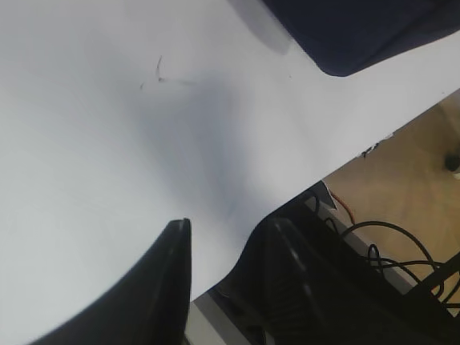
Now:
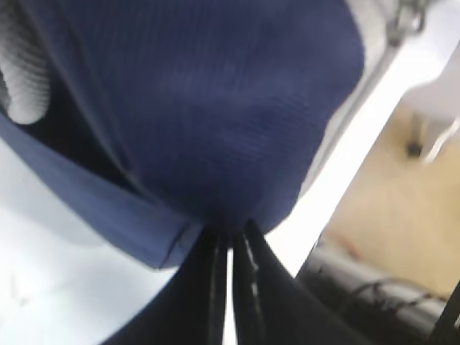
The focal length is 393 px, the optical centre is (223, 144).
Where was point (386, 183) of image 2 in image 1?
[411, 181]
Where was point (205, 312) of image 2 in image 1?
on the gripper
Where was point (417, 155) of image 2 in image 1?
[452, 169]
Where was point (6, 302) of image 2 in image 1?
[147, 72]
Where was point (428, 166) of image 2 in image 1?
[457, 183]
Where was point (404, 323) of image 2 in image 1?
[385, 277]
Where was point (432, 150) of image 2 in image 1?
out of view
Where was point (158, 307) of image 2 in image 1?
on the gripper
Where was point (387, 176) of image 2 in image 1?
[415, 176]
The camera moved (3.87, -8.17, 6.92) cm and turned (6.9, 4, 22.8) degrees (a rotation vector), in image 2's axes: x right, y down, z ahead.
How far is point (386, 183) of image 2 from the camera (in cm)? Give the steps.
In image 1: (411, 181)
Lens distortion: small
With the camera's turn undone = (411, 181) rotated by (-6.9, -4, -22.8) degrees = (389, 157)
Parallax in y = 157 - 183 = -26 px
Pixels from centre = 157 - 144 = 13 px
Depth = (focal length × move down - pixels from centre × move ahead) / parallax = (393 × (-8.17) - 13 × 6.92) / (-26) = (-3210.81 - 89.96) / (-26) = -3300.77 / (-26) = 127.0 cm
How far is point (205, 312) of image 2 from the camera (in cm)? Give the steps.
In image 1: it moves with the camera, so can't triangulate
Depth ≈ 7.2 cm
